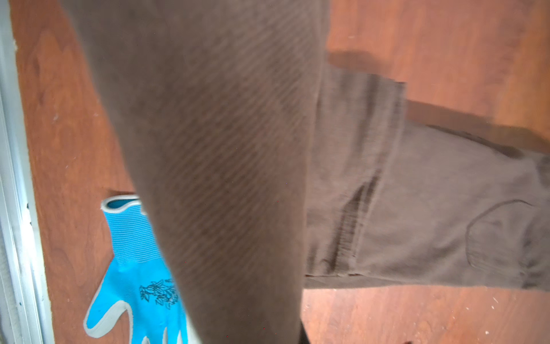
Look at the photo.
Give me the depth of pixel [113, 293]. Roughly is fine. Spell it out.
Two hundred ten millimetres.

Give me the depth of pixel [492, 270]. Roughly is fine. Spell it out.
Three hundred six millimetres.

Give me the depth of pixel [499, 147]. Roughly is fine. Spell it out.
Two hundred sixty millimetres.

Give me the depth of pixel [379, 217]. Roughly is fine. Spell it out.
Two hundred forty-nine millimetres.

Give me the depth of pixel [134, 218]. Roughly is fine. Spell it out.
Two hundred four millimetres.

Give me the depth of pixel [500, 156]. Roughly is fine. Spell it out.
Two hundred sixty millimetres.

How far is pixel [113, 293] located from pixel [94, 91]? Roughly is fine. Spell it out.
One hundred ninety-seven millimetres.

